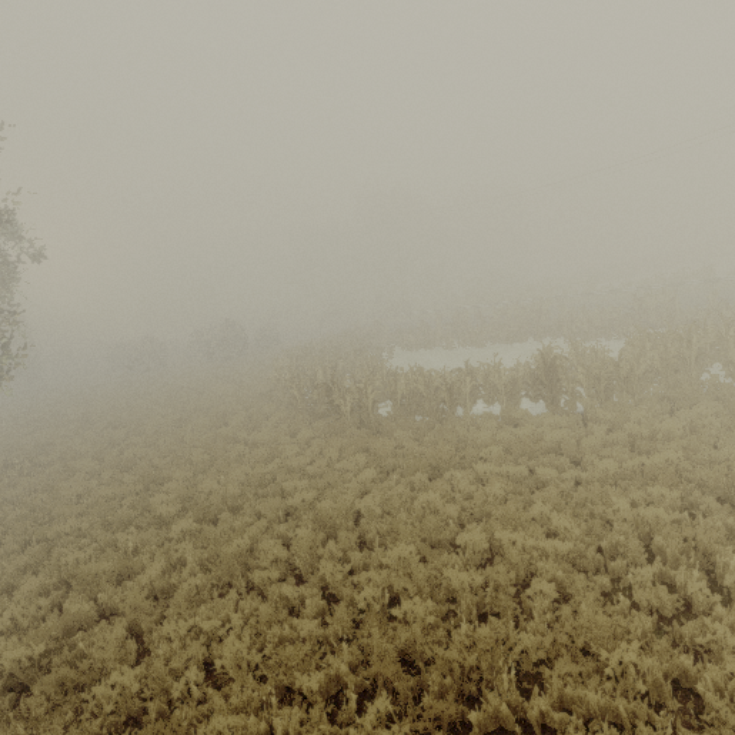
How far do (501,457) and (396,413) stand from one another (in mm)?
5479

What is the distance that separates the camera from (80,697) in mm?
6298

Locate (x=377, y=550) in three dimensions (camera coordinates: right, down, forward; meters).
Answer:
(0.20, 3.41, 8.55)

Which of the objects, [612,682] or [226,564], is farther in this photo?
[226,564]

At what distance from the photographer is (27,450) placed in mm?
19960

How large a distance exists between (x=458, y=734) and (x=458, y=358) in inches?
949

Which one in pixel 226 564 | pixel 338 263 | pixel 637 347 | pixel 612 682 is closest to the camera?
pixel 612 682

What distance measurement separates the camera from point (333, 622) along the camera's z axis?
267 inches

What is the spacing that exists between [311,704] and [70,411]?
29340 millimetres

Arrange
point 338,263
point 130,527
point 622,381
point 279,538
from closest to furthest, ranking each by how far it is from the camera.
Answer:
point 279,538 < point 130,527 < point 622,381 < point 338,263

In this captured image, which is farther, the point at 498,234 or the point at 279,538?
the point at 498,234

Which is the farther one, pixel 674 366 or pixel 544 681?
pixel 674 366

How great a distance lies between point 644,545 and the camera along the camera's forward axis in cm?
743

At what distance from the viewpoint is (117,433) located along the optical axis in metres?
20.0

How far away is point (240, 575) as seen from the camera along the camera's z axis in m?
8.14

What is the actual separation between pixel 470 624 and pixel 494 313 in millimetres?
25875

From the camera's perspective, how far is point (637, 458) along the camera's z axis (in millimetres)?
9013

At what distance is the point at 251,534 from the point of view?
9224mm

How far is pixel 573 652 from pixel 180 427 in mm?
18637

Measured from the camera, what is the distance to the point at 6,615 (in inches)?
311
